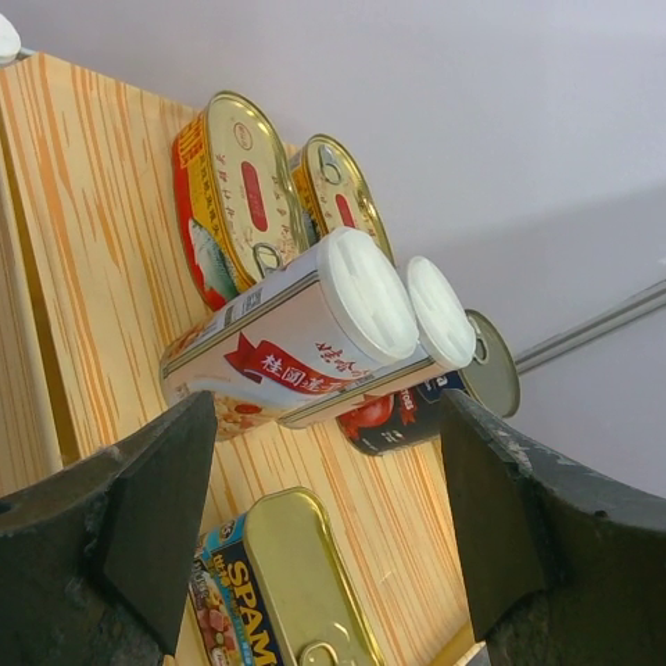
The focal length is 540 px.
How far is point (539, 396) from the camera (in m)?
1.009
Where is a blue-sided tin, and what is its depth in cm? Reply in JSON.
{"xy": [394, 422], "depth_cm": 35.7}
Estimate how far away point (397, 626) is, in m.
0.331
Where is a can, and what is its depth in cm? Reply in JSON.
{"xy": [274, 597], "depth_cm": 21.2}
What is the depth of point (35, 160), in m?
0.271
